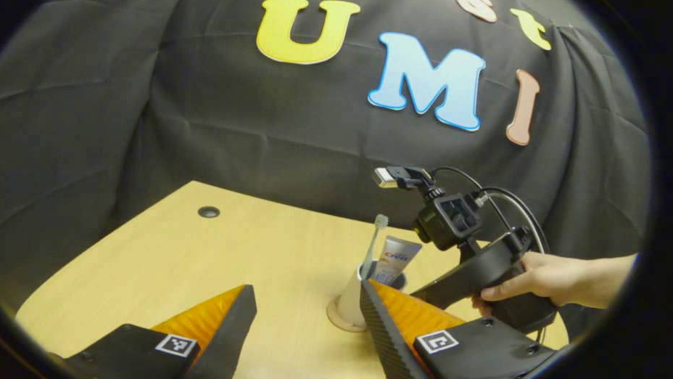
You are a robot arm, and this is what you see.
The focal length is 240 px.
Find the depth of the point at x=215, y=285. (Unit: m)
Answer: Its depth is about 0.363 meters.
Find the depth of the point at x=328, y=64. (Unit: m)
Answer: Its depth is about 0.683 meters.
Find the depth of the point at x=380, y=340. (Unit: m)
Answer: Its depth is about 0.091 meters.
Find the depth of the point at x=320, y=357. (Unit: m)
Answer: Its depth is about 0.286 meters.
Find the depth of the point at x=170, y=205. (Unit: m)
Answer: Its depth is about 0.557 meters.
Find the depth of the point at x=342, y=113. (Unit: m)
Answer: Its depth is about 0.742 meters.
